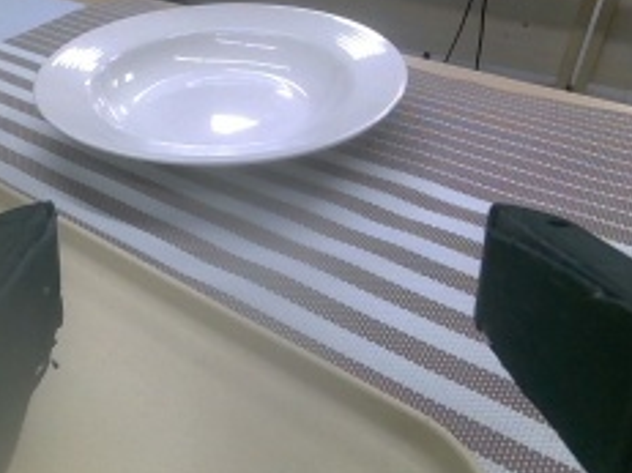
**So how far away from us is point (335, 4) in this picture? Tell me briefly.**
Maybe 59.0 inches.

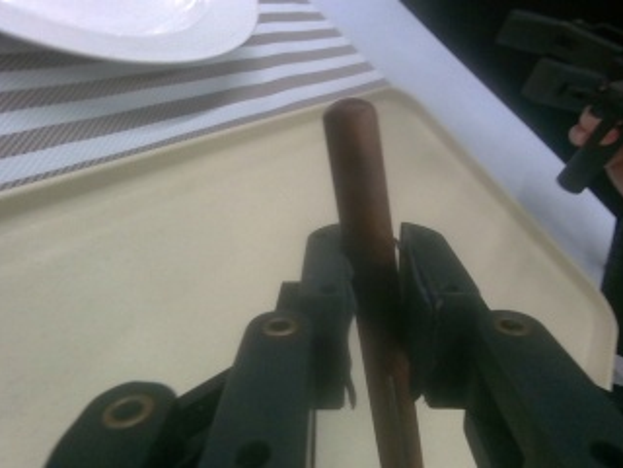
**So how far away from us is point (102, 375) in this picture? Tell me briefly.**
Maybe 5.7 inches.

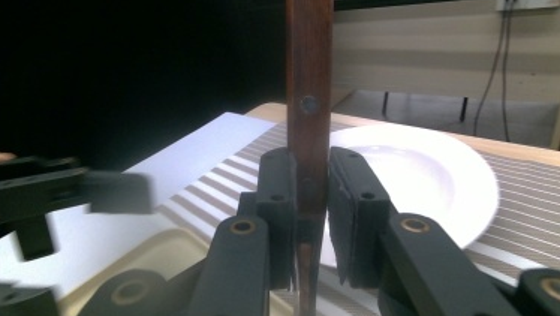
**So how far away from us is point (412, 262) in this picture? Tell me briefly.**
Maybe 2.3 inches.

